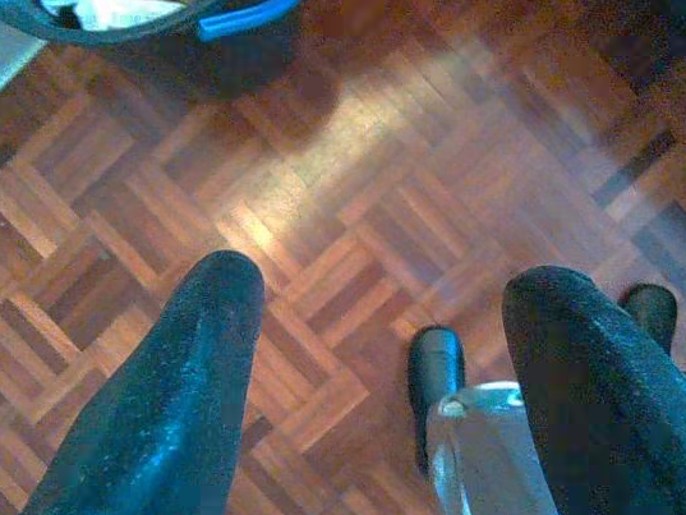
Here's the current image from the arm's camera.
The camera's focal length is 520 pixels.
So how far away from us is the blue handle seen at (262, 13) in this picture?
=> 41 cm
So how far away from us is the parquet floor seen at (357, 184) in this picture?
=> 65 cm
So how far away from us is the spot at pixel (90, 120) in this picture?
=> 66 cm
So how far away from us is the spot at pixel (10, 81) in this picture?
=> 67 cm
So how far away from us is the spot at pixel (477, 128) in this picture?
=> 64 cm
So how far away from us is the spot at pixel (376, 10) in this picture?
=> 64 cm
